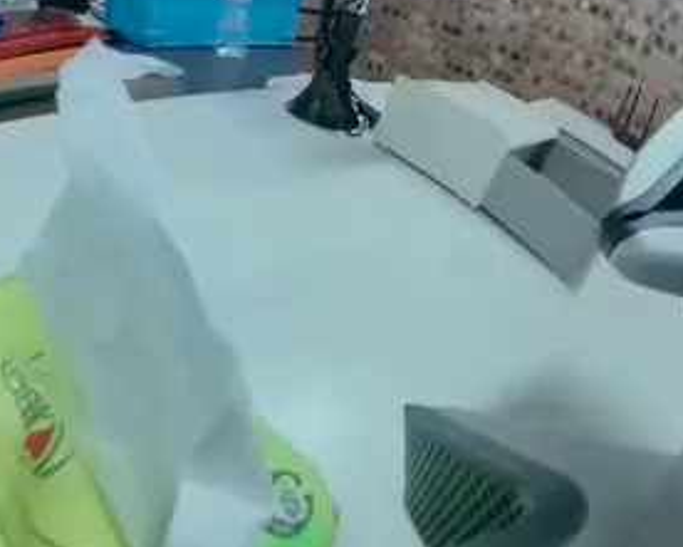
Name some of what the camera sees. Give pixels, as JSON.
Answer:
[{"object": "green tissue pack", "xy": [33, 508]}]

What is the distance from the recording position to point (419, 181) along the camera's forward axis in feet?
1.339

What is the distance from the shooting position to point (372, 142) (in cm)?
45.2

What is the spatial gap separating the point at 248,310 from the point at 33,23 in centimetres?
57.1

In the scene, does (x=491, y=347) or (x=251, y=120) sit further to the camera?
(x=251, y=120)

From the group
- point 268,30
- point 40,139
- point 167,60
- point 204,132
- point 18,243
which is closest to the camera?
point 18,243

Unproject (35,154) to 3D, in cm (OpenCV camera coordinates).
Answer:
(-24.2, -9.8, 22.4)

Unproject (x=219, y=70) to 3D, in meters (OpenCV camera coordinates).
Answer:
(-0.180, -0.339, 0.545)

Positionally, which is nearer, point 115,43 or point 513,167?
point 513,167

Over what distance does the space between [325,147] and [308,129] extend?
4.2 cm

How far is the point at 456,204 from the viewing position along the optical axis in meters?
0.398

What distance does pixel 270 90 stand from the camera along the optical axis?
1.666ft

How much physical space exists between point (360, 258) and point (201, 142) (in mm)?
188

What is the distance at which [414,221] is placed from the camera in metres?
0.343

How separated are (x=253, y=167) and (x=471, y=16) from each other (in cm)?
218.3

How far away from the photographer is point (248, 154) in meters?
0.335

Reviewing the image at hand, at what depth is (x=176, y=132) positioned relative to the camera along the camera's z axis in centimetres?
32.5

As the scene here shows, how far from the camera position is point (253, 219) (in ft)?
0.874
